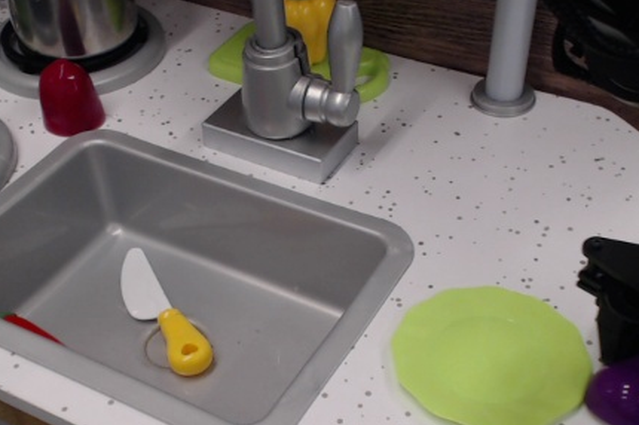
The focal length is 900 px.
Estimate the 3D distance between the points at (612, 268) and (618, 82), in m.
0.164
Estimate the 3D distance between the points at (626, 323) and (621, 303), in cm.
1.3
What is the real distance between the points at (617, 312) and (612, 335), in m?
0.016
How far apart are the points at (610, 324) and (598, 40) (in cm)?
20.9
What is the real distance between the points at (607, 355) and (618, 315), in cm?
3.4
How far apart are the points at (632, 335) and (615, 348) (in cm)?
1.6
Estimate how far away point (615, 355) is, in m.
0.450
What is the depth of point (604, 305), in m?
0.427
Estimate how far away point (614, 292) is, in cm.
42.6
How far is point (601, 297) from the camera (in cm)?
42.6
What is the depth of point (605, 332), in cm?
43.8
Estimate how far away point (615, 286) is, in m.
0.426
